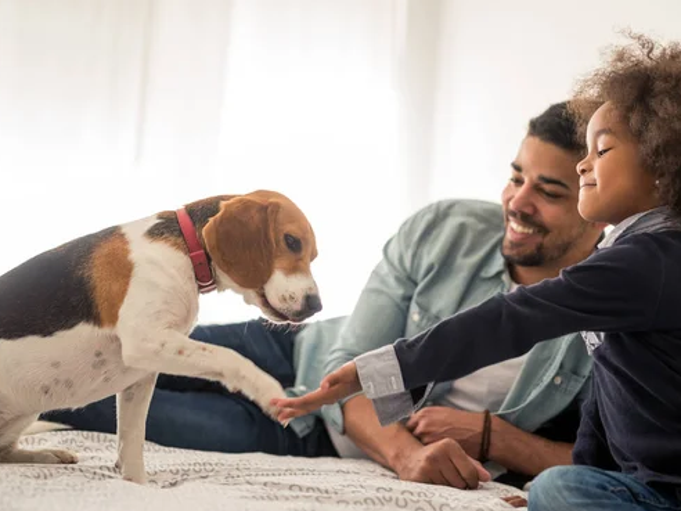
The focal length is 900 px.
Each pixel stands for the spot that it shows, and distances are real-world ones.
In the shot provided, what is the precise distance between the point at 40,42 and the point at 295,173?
97 cm

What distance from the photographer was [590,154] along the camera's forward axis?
1.47 metres

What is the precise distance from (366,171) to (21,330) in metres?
2.23

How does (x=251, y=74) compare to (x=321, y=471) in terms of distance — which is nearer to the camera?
(x=321, y=471)

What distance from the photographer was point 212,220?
1.34 metres

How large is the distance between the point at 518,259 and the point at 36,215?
161cm

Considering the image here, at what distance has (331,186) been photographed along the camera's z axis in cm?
337

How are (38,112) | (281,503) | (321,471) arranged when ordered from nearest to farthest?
(281,503) → (321,471) → (38,112)

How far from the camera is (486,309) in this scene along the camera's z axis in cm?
127

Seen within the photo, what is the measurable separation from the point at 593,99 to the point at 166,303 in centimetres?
84

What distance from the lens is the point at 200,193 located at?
314cm

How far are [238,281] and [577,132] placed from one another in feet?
2.75

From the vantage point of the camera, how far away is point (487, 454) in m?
1.95

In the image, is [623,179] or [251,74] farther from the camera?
[251,74]

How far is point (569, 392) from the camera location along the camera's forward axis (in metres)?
2.02

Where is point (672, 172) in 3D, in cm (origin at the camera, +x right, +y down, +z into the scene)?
(50, -13, 136)

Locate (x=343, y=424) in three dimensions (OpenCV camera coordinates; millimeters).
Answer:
(8, 391, 2078)

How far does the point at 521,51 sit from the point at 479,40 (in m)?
0.27

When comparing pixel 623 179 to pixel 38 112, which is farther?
pixel 38 112

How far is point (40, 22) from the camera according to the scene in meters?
2.98

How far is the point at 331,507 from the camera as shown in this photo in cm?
126

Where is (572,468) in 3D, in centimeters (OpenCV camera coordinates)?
(34, 31, 131)

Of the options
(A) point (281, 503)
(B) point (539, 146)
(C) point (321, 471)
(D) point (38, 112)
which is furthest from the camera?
(D) point (38, 112)
